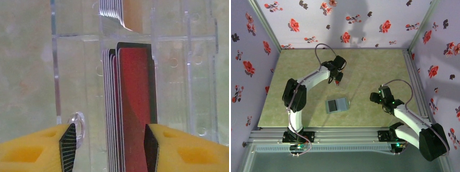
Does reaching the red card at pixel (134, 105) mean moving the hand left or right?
Looks like right.
